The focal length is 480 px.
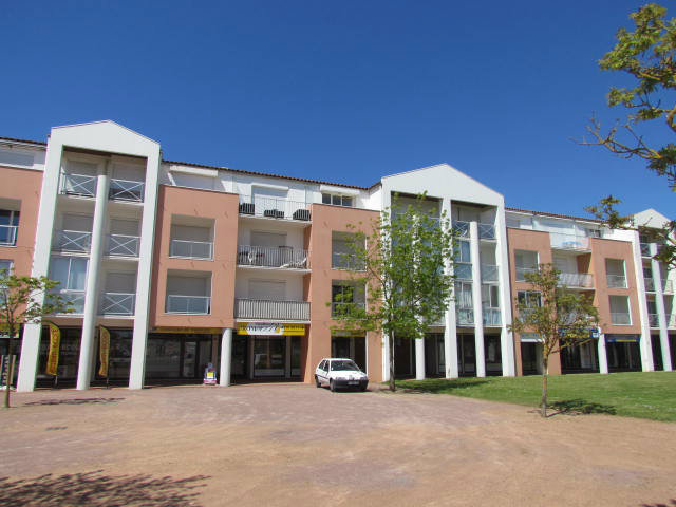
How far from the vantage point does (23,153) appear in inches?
920

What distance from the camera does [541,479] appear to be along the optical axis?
758 centimetres

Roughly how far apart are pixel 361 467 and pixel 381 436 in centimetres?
290

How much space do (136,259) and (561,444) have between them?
19609 millimetres

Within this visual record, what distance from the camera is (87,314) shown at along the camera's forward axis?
21.6 metres

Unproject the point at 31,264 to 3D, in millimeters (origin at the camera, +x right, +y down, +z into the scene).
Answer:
(-13525, 489, 21250)

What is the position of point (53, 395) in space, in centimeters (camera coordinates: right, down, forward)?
(-1131, 565, 1916)

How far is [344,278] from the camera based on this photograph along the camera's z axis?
1051 inches

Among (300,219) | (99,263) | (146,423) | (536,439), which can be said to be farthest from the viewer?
(300,219)

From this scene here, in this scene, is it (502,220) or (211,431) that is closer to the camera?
(211,431)

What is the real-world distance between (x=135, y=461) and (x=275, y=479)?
2.83 m

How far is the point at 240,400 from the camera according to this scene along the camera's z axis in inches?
696

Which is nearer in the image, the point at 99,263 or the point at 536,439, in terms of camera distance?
the point at 536,439

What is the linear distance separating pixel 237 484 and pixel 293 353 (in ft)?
70.8

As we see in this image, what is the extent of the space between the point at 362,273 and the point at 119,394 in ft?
41.2

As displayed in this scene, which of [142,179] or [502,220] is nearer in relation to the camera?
[142,179]

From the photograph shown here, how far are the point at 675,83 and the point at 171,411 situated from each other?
1480 cm

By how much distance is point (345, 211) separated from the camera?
27.5 m

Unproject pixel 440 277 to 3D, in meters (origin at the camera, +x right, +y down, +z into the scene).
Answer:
(4.79, 1.10, 22.41)

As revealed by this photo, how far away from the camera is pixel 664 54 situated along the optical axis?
291 inches

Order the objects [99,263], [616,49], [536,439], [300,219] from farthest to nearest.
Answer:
[300,219] → [99,263] → [536,439] → [616,49]

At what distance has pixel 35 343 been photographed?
20625 mm

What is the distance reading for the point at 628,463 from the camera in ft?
28.2
